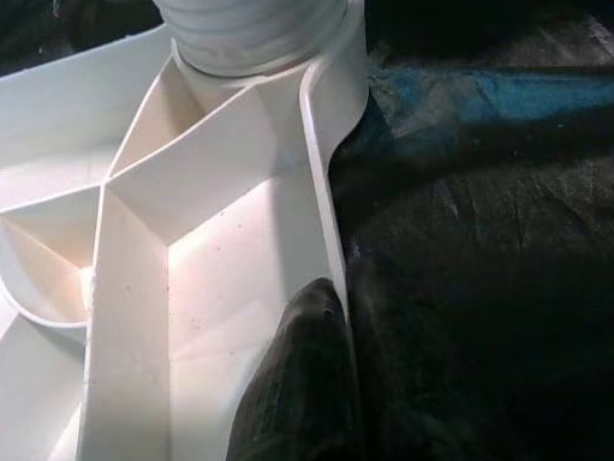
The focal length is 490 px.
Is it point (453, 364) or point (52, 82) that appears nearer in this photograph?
point (453, 364)

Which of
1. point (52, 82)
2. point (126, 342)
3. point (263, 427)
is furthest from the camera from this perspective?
point (52, 82)

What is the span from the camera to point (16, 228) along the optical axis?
14.2 cm

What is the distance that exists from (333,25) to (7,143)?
0.15 m

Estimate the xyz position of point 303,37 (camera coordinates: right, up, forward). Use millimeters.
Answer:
(-1, 50, 128)

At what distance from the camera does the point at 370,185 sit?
0.13 meters

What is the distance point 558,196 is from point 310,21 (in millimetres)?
76

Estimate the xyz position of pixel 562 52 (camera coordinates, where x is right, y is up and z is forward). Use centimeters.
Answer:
(7.8, 5.5, 15.0)

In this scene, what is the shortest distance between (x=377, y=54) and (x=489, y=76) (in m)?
0.04

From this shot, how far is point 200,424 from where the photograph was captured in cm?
12.1

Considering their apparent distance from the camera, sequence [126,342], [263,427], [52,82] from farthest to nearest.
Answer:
1. [52,82]
2. [126,342]
3. [263,427]

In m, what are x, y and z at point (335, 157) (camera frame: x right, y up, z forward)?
(0.008, 0.021, 0.143)

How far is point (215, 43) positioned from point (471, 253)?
0.09 m

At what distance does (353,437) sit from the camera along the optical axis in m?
0.06

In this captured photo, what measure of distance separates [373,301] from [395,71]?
103 mm

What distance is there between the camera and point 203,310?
0.14m

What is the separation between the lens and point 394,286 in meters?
0.08

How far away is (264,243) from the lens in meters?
0.15

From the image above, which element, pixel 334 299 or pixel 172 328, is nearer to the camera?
pixel 334 299

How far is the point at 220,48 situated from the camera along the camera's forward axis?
129 millimetres

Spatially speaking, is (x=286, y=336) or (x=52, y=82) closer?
(x=286, y=336)

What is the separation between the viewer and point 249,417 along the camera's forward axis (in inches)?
2.51

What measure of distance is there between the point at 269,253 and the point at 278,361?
77mm
